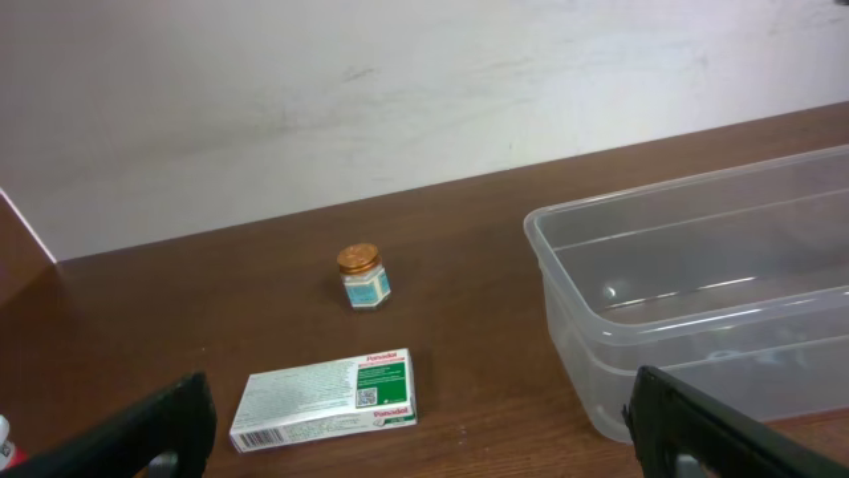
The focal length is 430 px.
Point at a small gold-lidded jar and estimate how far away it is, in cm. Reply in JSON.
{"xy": [361, 264], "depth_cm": 38.7}
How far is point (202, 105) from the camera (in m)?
0.569
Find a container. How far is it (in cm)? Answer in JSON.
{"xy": [694, 264], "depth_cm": 32.4}
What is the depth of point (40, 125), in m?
0.572
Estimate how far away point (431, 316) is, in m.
0.384
